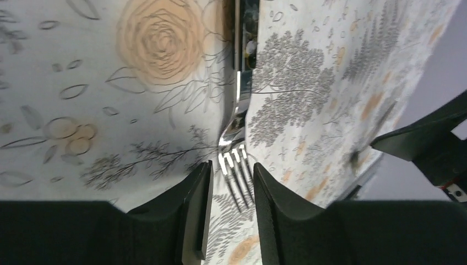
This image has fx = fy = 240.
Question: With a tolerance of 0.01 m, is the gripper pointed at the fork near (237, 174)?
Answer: no

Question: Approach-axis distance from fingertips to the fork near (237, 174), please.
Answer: about 0.013 m

